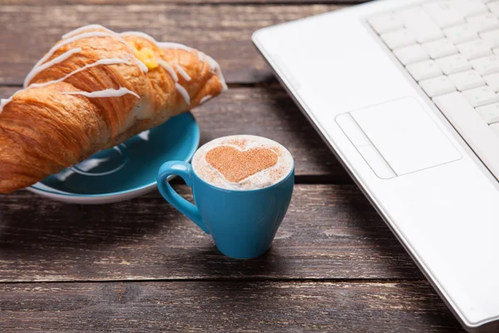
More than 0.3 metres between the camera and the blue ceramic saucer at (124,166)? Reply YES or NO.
YES.
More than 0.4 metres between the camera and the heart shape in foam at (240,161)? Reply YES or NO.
YES.
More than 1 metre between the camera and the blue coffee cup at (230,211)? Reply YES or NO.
NO.
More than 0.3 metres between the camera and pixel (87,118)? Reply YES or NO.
YES.
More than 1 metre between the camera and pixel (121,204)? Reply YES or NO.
NO.
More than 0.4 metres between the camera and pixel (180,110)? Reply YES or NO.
YES.
